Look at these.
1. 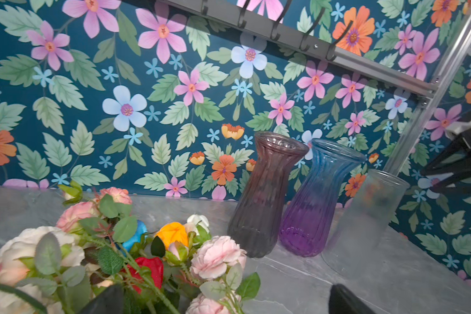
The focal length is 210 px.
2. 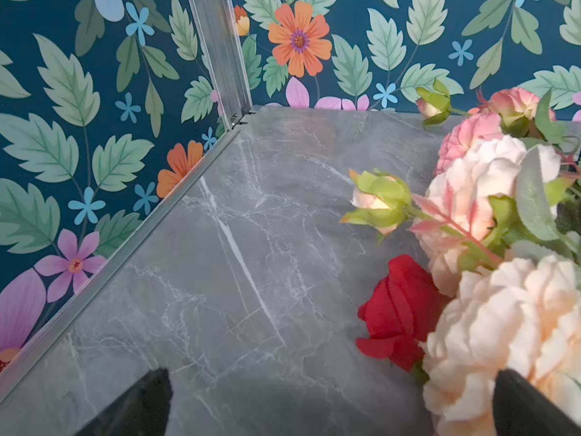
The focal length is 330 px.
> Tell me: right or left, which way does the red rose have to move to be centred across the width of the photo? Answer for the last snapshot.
Left.
